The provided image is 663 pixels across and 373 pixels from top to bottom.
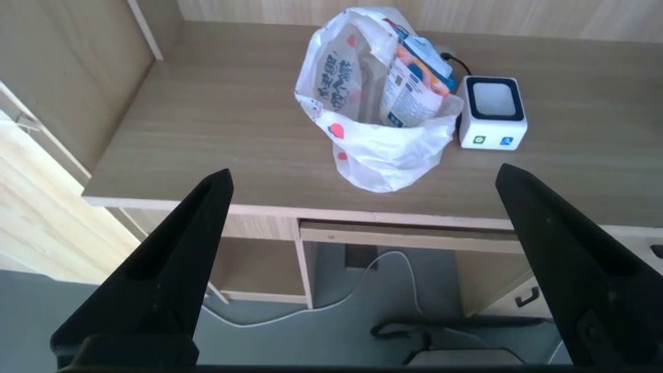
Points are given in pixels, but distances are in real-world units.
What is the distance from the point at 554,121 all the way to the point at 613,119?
0.374 feet

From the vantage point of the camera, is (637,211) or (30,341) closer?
(637,211)

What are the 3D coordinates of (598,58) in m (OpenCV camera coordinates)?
(0.574, -0.284, 0.718)

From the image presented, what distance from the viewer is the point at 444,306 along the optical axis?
43.79 inches

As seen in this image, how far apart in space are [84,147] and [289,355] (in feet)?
2.591

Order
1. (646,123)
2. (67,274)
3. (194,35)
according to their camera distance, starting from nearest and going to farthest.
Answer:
(646,123)
(194,35)
(67,274)

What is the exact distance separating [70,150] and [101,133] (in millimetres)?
65

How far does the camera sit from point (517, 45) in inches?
28.96

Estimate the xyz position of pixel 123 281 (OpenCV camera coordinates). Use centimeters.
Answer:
(-4.7, 2.0, 7.8)

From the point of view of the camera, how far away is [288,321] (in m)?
1.078

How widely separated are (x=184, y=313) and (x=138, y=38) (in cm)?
70.2

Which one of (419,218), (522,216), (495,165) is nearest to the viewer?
(522,216)

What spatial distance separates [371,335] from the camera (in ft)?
3.478

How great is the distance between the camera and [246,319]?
107.9 centimetres

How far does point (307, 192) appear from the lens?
0.514m

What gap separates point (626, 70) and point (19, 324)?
68.92 inches

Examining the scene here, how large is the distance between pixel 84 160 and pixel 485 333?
114.0 cm

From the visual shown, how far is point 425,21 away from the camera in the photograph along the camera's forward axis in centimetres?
72.9

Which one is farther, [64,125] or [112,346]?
[64,125]

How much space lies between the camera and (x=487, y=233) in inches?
22.85

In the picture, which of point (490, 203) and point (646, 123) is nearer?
point (490, 203)

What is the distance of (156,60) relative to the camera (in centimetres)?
68.2

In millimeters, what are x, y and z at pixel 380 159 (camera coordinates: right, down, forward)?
(73, -46, 479)
